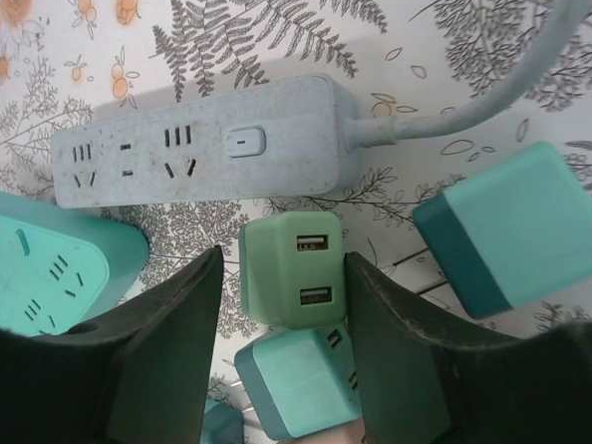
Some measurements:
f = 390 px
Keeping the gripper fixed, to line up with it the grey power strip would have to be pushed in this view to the right.
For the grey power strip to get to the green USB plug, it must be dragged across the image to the right.
